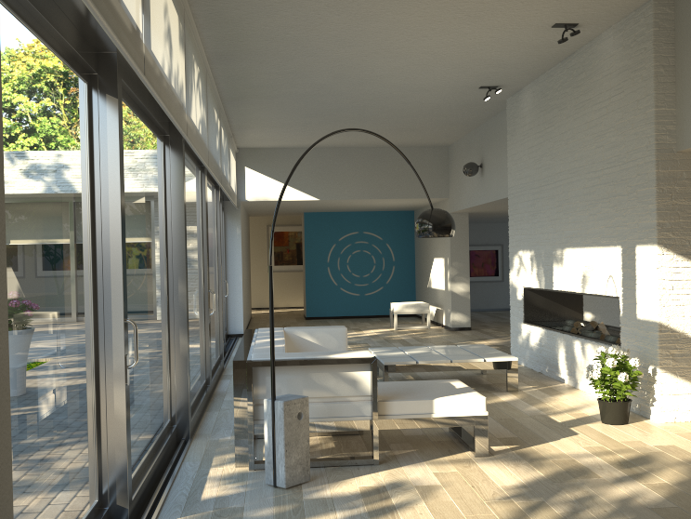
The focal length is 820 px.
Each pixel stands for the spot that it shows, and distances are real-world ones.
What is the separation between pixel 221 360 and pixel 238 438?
4.56m

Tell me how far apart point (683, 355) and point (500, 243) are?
12457 millimetres

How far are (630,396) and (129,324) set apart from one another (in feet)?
13.3

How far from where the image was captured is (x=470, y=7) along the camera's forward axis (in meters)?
6.06

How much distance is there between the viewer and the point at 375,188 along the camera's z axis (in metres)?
13.5

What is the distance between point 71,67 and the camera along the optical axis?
11.3 ft

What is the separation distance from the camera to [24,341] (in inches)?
108

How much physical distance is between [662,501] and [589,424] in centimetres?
188

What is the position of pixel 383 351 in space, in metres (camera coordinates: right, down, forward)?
(0.38, 0.91, 8.21)

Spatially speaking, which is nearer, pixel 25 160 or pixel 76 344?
pixel 25 160

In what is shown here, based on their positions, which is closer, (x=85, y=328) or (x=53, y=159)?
(x=53, y=159)

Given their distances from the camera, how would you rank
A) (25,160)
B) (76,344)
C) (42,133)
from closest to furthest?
(25,160) < (42,133) < (76,344)

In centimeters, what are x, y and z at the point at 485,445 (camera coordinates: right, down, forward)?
(86, 114, 504)

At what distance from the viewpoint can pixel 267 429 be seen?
449 centimetres

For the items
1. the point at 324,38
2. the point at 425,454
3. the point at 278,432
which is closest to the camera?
the point at 278,432

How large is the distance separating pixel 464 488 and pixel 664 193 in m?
2.84

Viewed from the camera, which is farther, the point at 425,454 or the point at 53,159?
the point at 425,454

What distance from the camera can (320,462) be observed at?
4.86m

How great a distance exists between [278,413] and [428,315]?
984 cm

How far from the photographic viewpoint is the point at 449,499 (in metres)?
4.18

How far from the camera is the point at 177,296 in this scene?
18.6ft

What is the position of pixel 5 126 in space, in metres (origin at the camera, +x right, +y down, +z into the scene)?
(-1.07, -0.41, 2.59)

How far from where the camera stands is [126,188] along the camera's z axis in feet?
13.8
